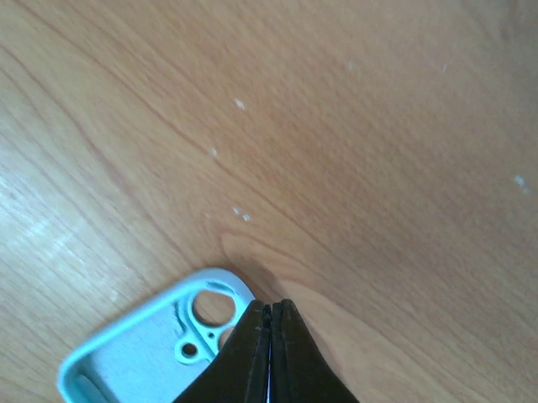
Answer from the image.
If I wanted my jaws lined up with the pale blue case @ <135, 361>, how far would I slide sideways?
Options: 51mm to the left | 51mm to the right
51mm to the left
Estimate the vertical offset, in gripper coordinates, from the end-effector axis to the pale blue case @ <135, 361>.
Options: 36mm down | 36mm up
36mm down
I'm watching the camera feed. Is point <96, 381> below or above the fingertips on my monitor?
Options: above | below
below
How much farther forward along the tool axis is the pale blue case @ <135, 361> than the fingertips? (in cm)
0.9cm
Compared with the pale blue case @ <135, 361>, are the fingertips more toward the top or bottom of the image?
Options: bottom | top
top
